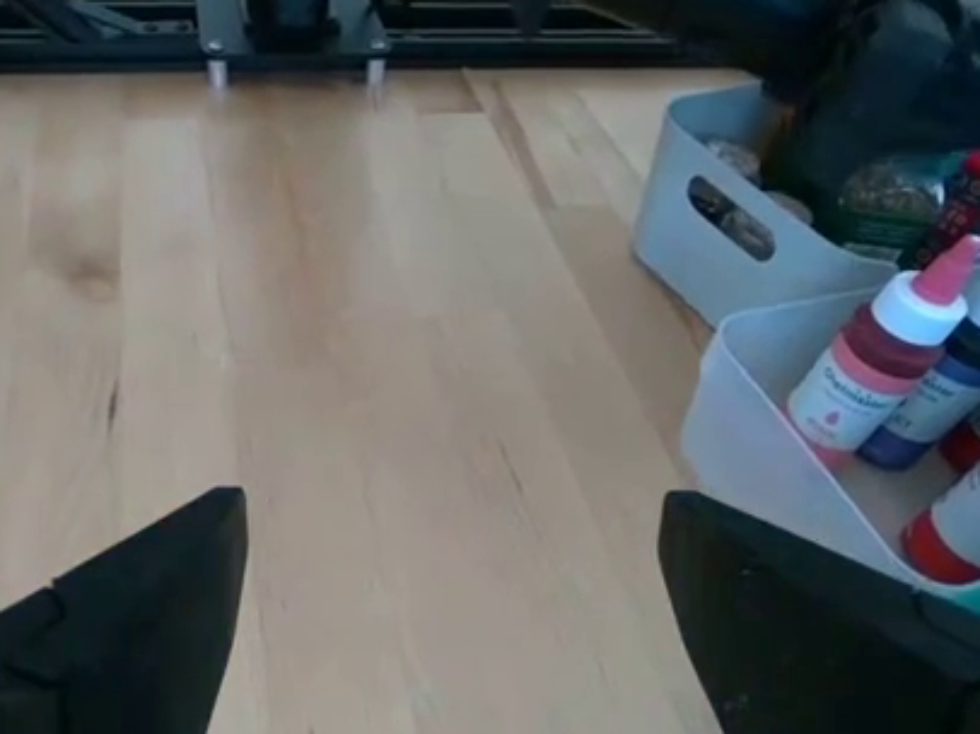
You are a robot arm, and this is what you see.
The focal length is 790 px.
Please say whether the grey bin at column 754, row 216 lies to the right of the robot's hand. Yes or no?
Yes.

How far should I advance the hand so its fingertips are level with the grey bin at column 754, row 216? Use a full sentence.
The gripper's remaining advance to be level with the grey bin at column 754, row 216 is 27 cm.

